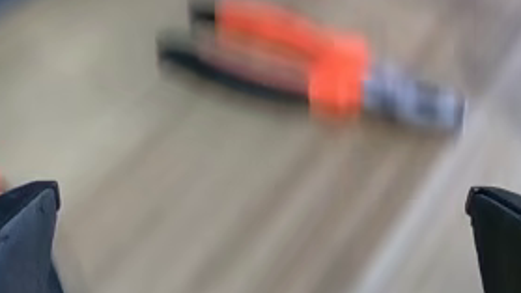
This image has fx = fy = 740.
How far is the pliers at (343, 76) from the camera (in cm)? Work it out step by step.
Physical size ≈ 15.0 cm
Edge pixels: (191, 25), (462, 116)
Size in the image = √((462 − 191)² + (116 − 25)²) = 286 px
Depth = focal length × physical size / size in the image = 740 × 15.0 / 286 = 38.8 cm
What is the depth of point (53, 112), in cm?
35.6
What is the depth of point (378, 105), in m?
0.364
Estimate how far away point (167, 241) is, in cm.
31.5
